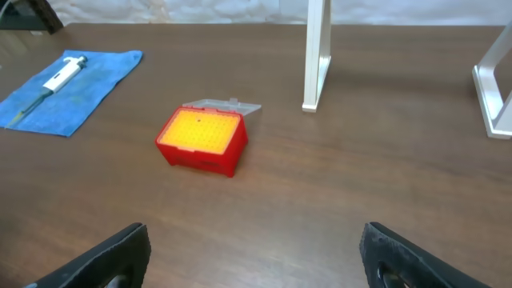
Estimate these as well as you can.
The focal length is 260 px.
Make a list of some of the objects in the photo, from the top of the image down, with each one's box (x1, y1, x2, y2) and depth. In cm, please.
- white metal stand: [302, 0, 331, 112], 41.6 cm
- white metal stand: [473, 22, 512, 139], 39.1 cm
- blue cloth: [0, 50, 142, 137], 59.2 cm
- red pipette tip box: [155, 106, 248, 178], 39.3 cm

